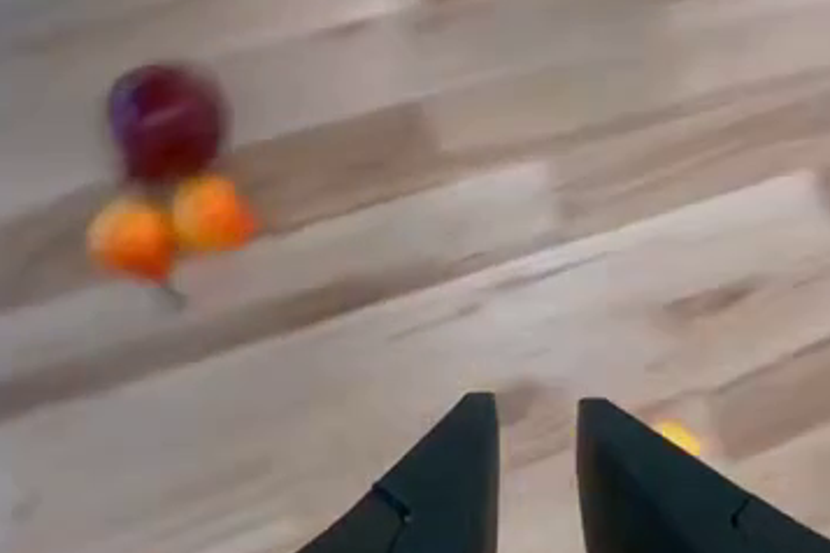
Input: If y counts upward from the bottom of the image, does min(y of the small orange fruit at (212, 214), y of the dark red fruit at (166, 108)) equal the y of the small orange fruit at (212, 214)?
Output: yes
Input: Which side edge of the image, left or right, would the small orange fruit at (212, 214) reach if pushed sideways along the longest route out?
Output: right
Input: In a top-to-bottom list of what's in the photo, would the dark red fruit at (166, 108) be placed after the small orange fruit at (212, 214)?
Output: no
